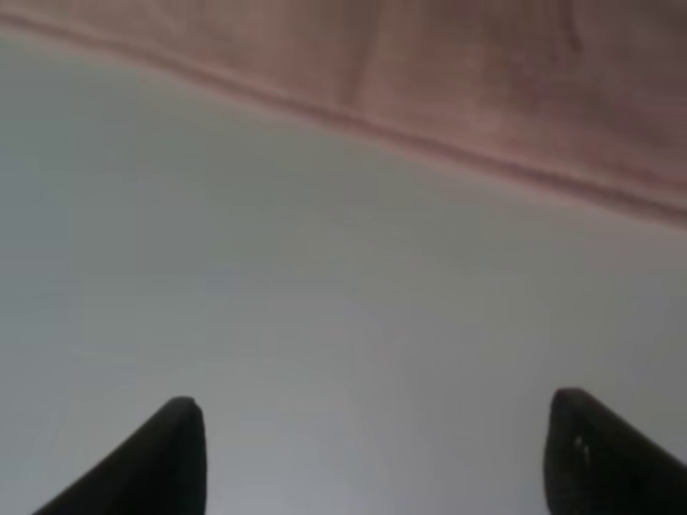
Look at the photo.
The z-distance from the camera to point [645, 356] is 201 mm.
Point [609, 269] lies at roughly 197 mm from the camera.
The z-distance from the camera to point [38, 44] is 207 mm.
